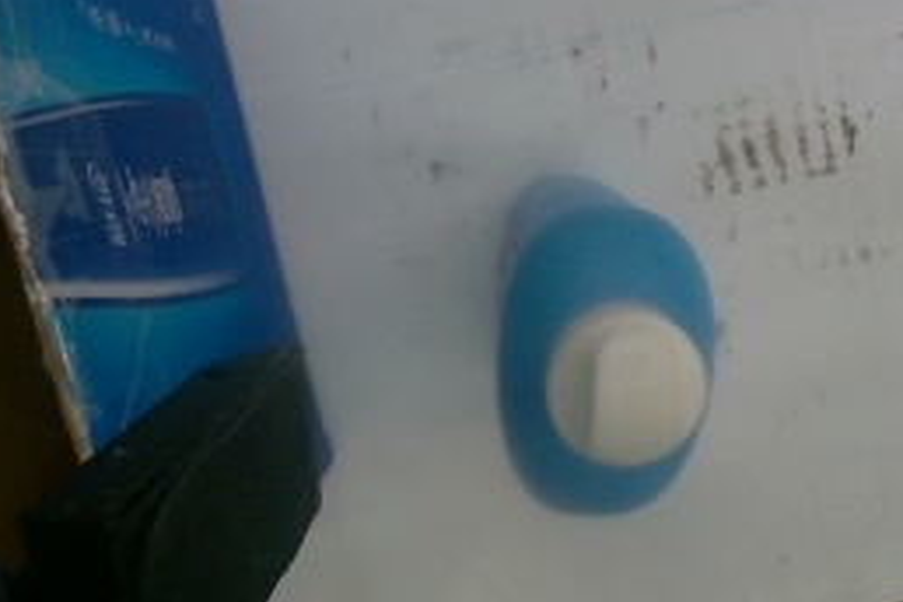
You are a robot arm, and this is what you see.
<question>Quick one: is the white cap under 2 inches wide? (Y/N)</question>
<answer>Y</answer>
